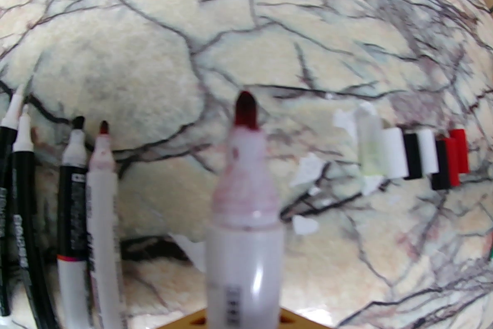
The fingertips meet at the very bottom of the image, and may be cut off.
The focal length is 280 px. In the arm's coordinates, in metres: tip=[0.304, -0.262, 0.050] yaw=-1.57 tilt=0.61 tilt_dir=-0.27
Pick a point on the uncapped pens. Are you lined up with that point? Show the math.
Uncapped pens: at (73, 207)
Spot straight below the gripper: (227, 306)
Error right in the image ≈ -0.066 m
Error up in the image ≈ 0.035 m
Image right, in the arm's axes = (cos(yaw), sin(yaw)) = (cos(-1.57), sin(-1.57)) = (0.001, -1.000)
Image up, in the arm's axes = (-sin(yaw), cos(yaw)) = (1.000, 0.001)
Move = error right · image right + error up · image up = -0.066 · (0.001, -1.000) + 0.035 · (1.000, 0.001) = (0.035, 0.066) m
Target = tip + move = (0.304, -0.262) + (0.035, 0.066) = (0.339, -0.196) m
Distance to move = √(0.035² + 0.066²) = 0.075 m
Lined up (within 0.02 m)? 0.075 ≥ 0.02, so no
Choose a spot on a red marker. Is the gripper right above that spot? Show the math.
Red marker: at (245, 232)
Spot straight below the gripper: (227, 306)
Error right in the image ≈ -0.006 m, ignoring height (the point only appears right of the landing spot because of the viewpoint)
Error up in the image ≈ 0.032 m
Image right, in the arm's axes = (cos(yaw), sin(yaw)) = (cos(-1.57), sin(-1.57)) = (0.001, -1.000)
Image up, in the arm's axes = (-sin(yaw), cos(yaw)) = (1.000, 0.001)
Move = error right · image right + error up · image up = -0.006 · (0.001, -1.000) + 0.032 · (1.000, 0.001) = (0.032, 0.006) m
Target = tip + move = (0.304, -0.262) + (0.032, 0.006) = (0.336, -0.256) m
Distance to move = √(0.032² + 0.006²) = 0.033 m
Lined up (within 0.02 m)? 0.033 ≥ 0.02, so no
